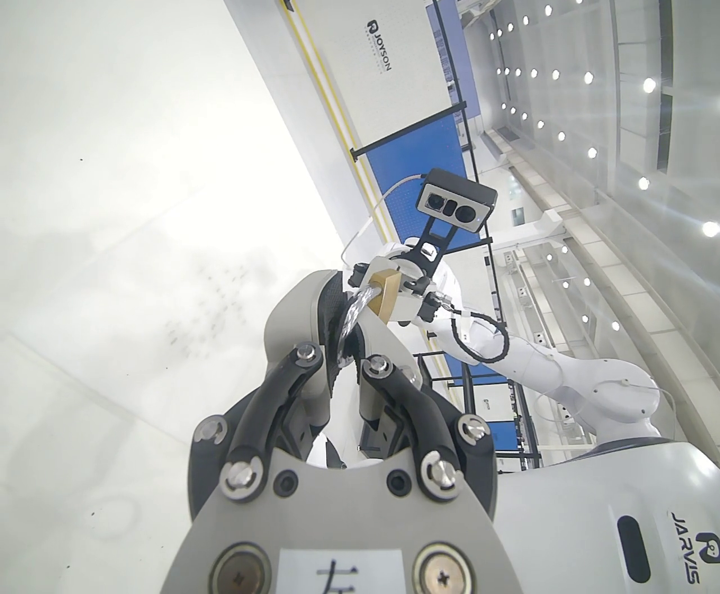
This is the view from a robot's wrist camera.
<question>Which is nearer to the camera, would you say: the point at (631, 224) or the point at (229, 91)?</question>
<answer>the point at (229, 91)</answer>
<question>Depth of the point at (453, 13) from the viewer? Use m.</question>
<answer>3.00 m</answer>
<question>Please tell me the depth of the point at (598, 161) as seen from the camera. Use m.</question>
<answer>4.19 m</answer>
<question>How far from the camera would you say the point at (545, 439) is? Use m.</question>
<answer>4.08 m</answer>
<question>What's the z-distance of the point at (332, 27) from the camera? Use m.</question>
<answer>2.25 m</answer>
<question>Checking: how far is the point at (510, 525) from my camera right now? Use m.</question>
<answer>0.36 m</answer>
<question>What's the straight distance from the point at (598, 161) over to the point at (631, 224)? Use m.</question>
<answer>1.19 m</answer>
